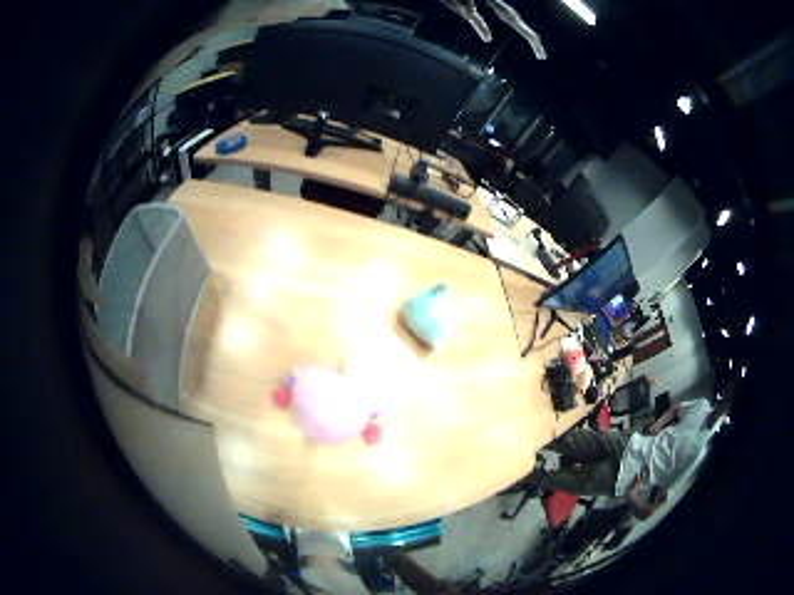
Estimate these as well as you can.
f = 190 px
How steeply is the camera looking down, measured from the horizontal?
About 56°.
